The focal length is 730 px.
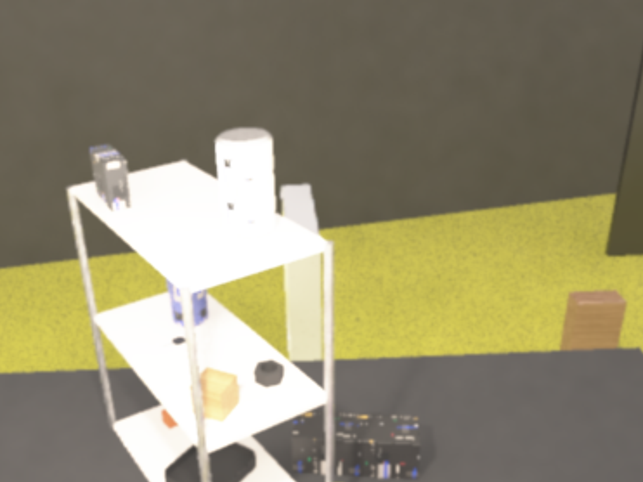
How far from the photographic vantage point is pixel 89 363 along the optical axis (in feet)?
8.35

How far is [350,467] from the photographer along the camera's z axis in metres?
1.15

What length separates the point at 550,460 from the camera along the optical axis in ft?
3.92

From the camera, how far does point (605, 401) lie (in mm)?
1339

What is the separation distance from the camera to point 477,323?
9.169 feet

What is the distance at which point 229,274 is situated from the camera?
31.58 inches

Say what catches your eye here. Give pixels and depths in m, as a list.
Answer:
- nut (269, 373): 0.978 m
- can (246, 182): 0.853 m
- box (111, 177): 0.957 m

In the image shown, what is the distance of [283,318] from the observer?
2.83 metres

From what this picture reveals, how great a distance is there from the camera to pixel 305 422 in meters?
1.17
